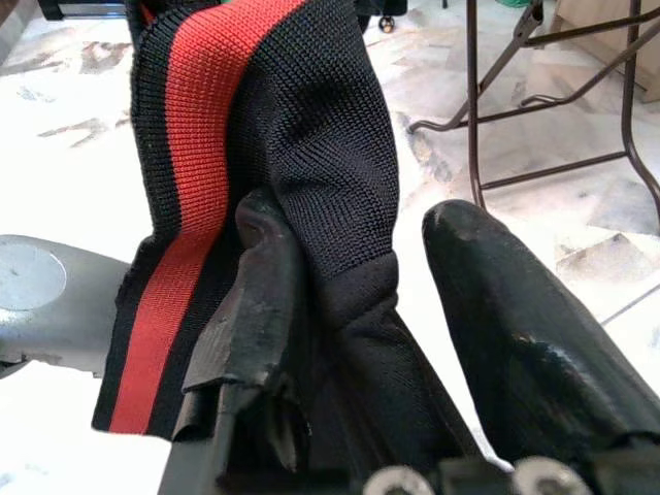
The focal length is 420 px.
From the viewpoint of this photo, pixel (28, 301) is 9.1 in away.
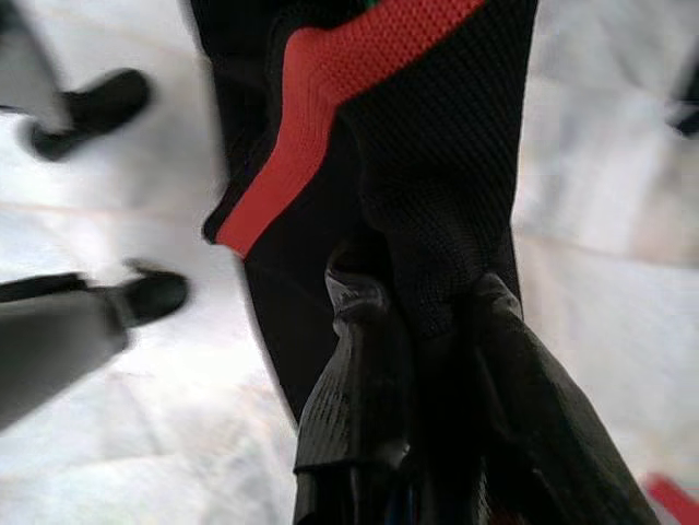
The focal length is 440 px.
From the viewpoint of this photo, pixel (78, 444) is 25.8 in away.
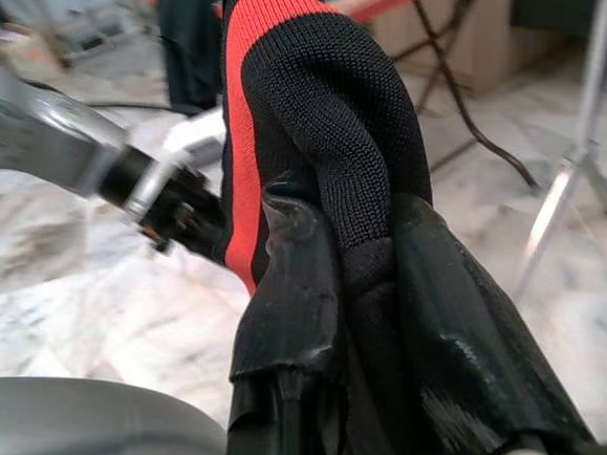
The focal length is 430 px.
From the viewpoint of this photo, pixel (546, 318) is 34.6 in away.
